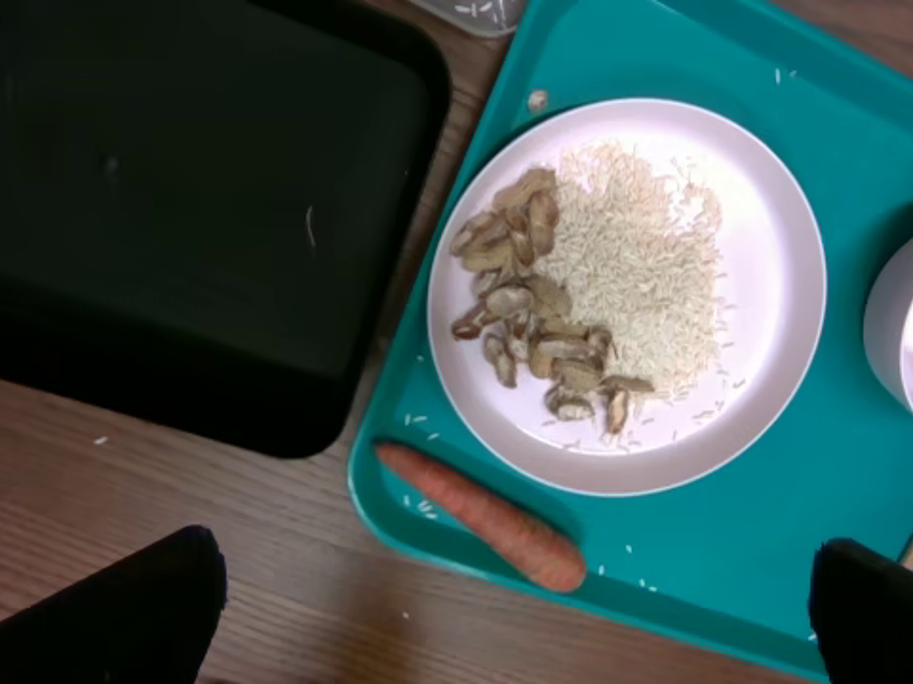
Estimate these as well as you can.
<question>Considering only vertical motion in the image, which direction moves the gripper toward the black tray @ x=139, y=130?</question>
<answer>up</answer>
<question>To be placed on the black tray @ x=139, y=130, does the round white plate @ x=689, y=434 have to go down or up in the frame?</question>
<answer>up</answer>
<question>Is your hand currently to the left of the round white plate @ x=689, y=434?</question>
<answer>yes</answer>
<question>Which is it in the photo: is the teal tray @ x=904, y=164 to the left or to the right of the black tray @ x=139, y=130?</question>
<answer>right</answer>
